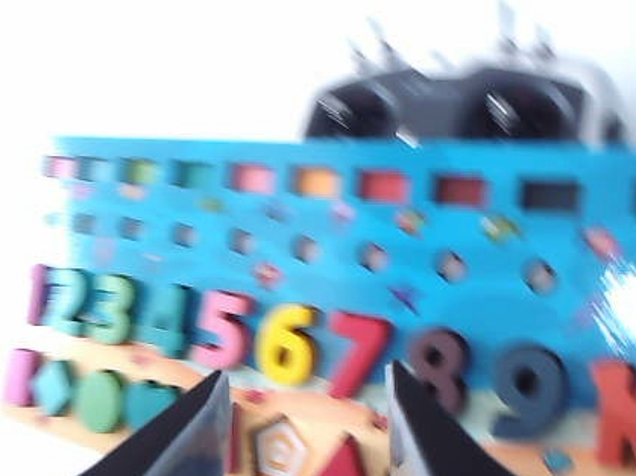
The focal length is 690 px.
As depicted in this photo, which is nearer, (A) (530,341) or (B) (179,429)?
(B) (179,429)

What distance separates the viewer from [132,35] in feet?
1.958

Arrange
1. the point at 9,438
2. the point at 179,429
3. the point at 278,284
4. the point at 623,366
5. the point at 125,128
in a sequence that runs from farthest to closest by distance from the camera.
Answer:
the point at 125,128 > the point at 9,438 > the point at 278,284 > the point at 623,366 > the point at 179,429

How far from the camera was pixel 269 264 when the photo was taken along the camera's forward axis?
350mm

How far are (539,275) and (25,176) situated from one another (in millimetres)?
435

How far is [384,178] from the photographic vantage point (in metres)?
0.326

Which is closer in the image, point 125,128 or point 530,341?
point 530,341

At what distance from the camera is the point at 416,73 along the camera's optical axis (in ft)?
1.193

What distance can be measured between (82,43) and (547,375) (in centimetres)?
51.3

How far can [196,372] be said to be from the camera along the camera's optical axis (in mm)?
363

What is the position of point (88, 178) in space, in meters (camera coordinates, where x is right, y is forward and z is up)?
(-0.138, 0.425, 0.036)

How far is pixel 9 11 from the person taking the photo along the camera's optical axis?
703 mm

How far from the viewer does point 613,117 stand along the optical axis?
0.313 metres

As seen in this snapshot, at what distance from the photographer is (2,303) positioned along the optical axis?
19.85 inches

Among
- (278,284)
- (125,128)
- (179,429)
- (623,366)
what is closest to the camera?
(179,429)

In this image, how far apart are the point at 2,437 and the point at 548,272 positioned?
0.353 m

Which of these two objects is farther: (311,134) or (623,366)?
(311,134)

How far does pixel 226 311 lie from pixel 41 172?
178 millimetres

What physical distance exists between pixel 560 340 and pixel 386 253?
3.42 inches

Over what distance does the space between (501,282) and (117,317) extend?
216 mm

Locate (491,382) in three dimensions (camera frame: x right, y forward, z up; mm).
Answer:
(73, 287, -61)

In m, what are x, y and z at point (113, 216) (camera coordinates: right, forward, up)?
(-0.119, 0.410, 0.013)

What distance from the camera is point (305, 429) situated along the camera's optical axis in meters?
0.329
